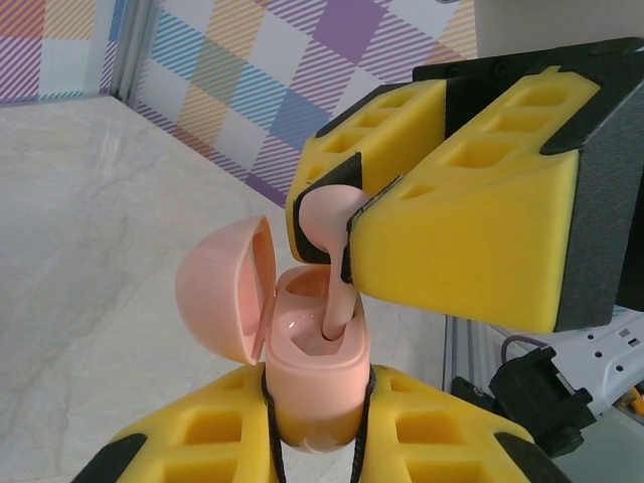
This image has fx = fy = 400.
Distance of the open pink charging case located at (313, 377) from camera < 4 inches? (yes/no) yes
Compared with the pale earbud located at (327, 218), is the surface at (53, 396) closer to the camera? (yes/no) no
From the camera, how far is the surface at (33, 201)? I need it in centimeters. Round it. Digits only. 44
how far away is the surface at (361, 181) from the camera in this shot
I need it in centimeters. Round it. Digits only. 9
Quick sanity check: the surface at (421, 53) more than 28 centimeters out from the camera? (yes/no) yes
